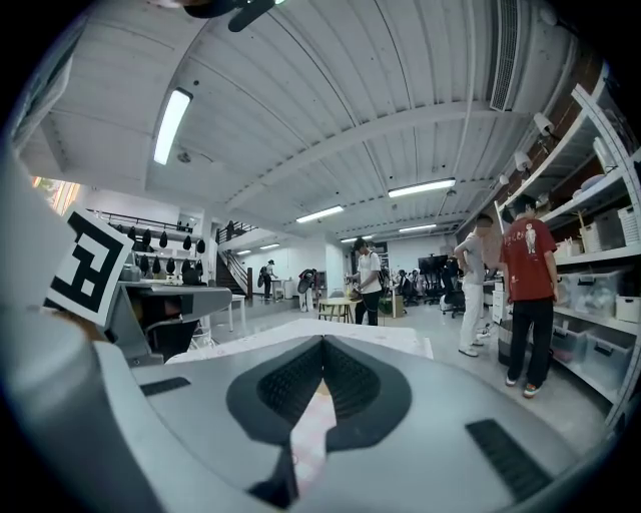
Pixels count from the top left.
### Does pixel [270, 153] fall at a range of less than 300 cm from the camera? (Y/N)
Y

